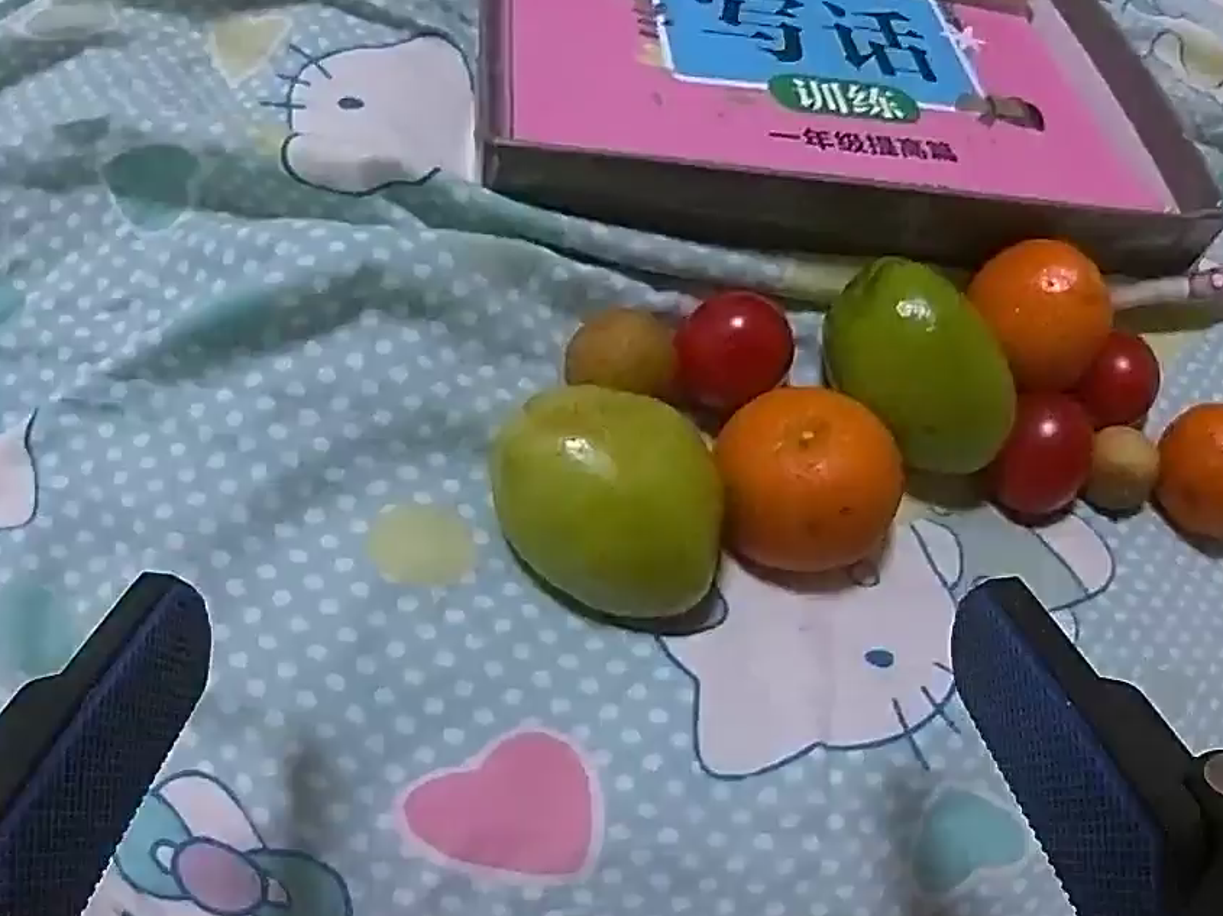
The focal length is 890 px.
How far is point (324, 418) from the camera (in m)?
0.172
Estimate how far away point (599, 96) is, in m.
0.250
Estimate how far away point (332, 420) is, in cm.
17.2
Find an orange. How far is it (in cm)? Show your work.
Location: (812, 476)
Edge pixels: (809, 388), (809, 570)
Apparent size = 570 - 388 = 182 px
True size: about 3.8 cm
Depth = focal length * true size / apparent size = 890 * 3.8 / 182 = 18.6 cm
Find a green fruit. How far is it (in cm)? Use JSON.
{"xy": [909, 346], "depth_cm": 18.8}
